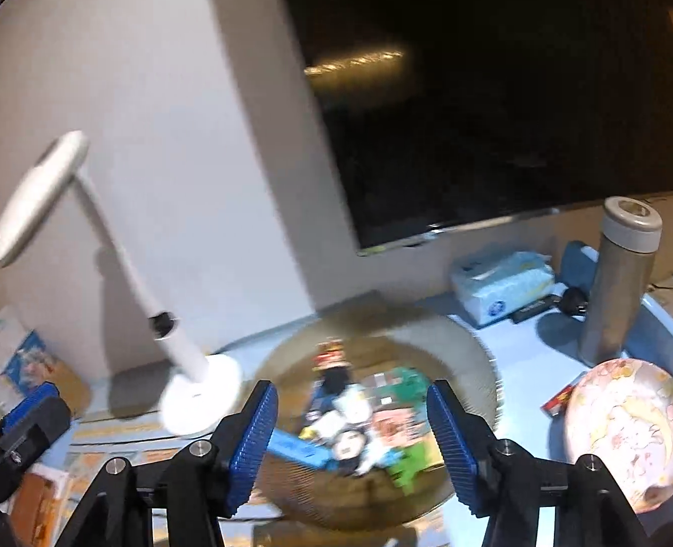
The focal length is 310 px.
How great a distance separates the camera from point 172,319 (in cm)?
40.9

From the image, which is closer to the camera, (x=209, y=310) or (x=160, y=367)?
(x=209, y=310)

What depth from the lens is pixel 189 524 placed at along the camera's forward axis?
0.04m

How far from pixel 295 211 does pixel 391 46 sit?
241 millimetres

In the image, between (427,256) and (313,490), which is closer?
(313,490)

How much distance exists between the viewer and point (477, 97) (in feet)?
0.78

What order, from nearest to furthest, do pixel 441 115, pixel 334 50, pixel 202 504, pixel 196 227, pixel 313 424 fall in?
pixel 202 504 → pixel 334 50 → pixel 441 115 → pixel 313 424 → pixel 196 227

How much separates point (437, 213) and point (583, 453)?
0.29 m

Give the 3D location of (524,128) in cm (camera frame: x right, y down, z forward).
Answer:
(18.9, -15.7, 25.0)

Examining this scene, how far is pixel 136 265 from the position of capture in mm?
416

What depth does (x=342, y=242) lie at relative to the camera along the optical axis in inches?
16.78

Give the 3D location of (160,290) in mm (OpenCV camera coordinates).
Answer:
(-284, 20, 441)

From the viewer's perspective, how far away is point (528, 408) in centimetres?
26.9

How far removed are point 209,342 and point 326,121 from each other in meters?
0.41

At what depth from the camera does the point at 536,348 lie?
1.087ft

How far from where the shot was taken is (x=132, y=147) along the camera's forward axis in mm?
327

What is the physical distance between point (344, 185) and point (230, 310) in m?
0.29

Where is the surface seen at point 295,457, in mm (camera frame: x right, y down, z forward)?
(-44, 186, 273)

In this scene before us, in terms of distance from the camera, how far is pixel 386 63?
0.740ft

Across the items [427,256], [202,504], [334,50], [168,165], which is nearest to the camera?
[202,504]

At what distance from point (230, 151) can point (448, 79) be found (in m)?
0.26

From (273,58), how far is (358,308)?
0.33 meters

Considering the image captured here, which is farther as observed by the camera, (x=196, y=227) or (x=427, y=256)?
(x=427, y=256)
